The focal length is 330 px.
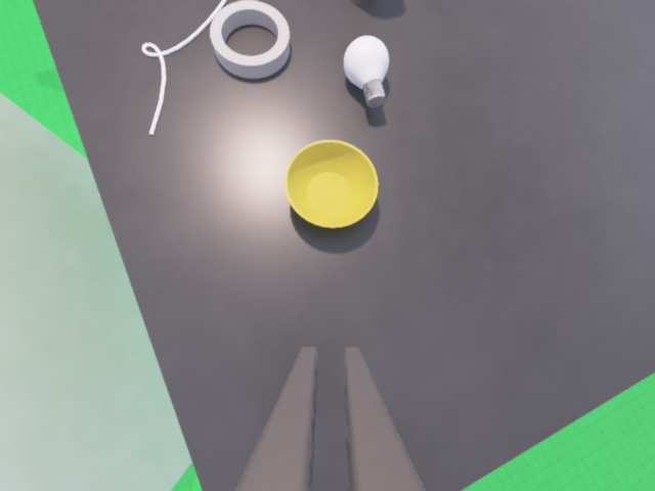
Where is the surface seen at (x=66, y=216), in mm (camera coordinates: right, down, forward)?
(-722, -81, 919)

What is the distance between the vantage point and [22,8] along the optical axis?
144.4 cm

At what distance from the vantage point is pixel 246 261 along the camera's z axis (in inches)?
15.82

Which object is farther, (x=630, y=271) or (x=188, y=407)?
(x=630, y=271)

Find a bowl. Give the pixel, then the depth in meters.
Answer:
(331,183), 0.429 meters

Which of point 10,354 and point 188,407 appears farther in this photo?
point 10,354

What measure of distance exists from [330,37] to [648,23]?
1.724ft

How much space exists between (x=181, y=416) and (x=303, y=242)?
233 mm

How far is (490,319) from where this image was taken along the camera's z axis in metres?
0.41

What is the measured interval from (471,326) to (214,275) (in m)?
0.32

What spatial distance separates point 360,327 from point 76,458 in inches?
24.42

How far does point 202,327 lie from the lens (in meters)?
0.38

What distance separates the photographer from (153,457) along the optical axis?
2.765 ft

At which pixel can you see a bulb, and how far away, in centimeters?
[367, 68], 42.0 centimeters

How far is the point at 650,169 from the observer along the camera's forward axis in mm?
480

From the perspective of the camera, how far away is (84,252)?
3.064ft

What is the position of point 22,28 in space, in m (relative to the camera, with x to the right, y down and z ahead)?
(-1.306, -0.930, 1.423)

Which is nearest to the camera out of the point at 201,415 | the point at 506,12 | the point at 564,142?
the point at 201,415

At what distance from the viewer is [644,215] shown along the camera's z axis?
1.515ft
